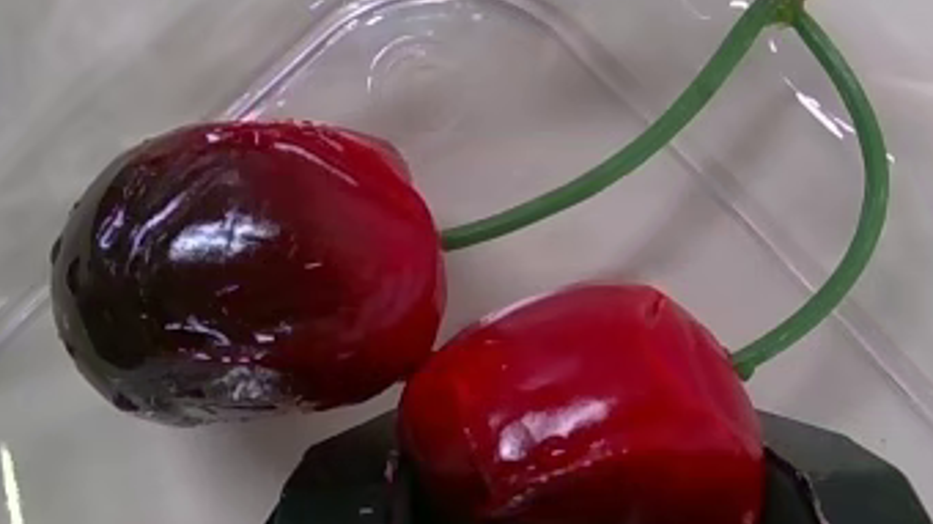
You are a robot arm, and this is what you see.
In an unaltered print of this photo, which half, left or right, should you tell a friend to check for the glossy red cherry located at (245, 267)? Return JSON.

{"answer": "left"}

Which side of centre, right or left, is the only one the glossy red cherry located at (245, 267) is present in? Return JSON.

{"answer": "left"}

